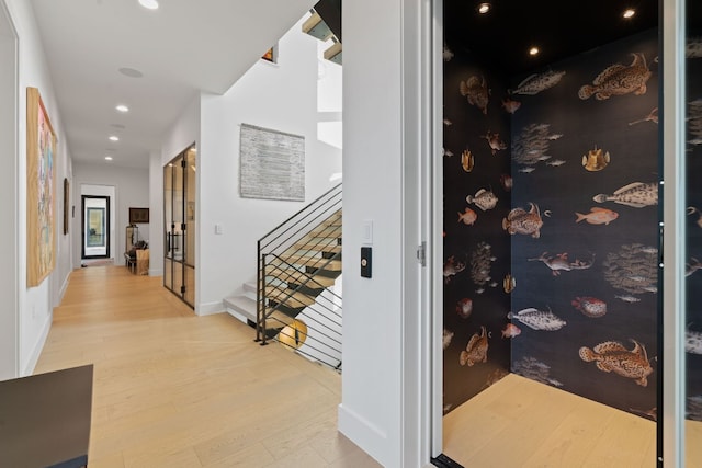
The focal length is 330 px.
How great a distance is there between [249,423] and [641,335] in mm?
2349

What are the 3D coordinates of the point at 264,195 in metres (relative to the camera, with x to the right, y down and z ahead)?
(-1.25, -0.56, 4.77)

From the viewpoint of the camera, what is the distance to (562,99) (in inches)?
88.7

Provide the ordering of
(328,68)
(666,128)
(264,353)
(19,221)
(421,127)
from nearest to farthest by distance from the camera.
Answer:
(666,128) < (421,127) < (19,221) < (264,353) < (328,68)

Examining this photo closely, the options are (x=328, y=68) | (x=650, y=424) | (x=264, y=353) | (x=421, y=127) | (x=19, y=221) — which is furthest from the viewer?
(x=328, y=68)

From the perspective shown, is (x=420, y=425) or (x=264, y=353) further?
(x=264, y=353)

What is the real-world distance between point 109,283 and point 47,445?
282 inches

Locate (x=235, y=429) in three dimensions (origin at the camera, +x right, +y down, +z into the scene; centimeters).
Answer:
(-65, 110, 185)

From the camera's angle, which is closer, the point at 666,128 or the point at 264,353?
the point at 666,128

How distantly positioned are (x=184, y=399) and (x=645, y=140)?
3.27 metres

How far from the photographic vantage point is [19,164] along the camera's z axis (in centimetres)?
223

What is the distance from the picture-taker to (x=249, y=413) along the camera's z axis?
201 cm

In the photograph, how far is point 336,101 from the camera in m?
6.04

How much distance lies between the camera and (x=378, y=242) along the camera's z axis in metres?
1.58

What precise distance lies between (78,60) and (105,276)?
17.4 ft

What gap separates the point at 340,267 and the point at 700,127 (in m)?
3.06

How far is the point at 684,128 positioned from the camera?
92 centimetres

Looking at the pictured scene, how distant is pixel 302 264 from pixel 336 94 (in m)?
3.55

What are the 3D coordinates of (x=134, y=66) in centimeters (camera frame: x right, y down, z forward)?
(-239, -185, 364)

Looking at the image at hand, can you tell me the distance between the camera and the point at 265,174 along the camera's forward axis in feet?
15.6

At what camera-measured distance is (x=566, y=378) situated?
2238 mm

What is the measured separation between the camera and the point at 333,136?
5.66 meters

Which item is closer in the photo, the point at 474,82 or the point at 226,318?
the point at 474,82
